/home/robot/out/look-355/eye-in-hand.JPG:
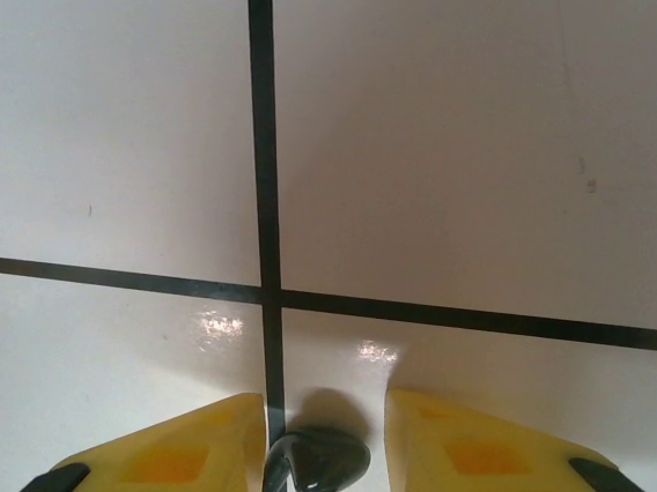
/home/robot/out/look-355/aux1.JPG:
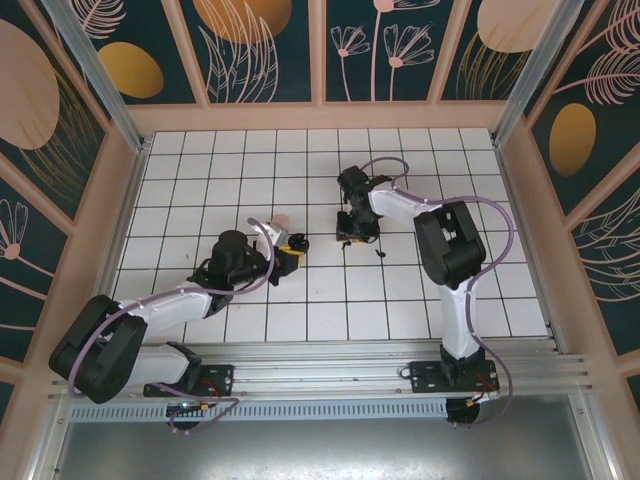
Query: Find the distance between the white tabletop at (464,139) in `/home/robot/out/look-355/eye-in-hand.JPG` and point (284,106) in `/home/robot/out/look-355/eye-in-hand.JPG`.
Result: 1.1 inches
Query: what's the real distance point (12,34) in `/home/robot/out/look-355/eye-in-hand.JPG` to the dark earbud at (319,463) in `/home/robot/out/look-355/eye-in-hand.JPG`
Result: 3.8 inches
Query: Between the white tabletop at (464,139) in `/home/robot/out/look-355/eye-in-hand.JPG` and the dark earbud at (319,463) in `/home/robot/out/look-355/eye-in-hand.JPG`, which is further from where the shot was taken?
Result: the dark earbud
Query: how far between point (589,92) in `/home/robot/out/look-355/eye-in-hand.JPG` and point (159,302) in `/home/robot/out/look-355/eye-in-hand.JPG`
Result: 3.3 inches
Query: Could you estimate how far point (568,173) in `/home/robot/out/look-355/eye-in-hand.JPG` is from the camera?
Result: 2.7 inches
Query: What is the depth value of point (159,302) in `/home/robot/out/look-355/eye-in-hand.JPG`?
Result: 3.7 inches
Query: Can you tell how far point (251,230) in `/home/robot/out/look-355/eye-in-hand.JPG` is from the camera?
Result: 3.3 inches
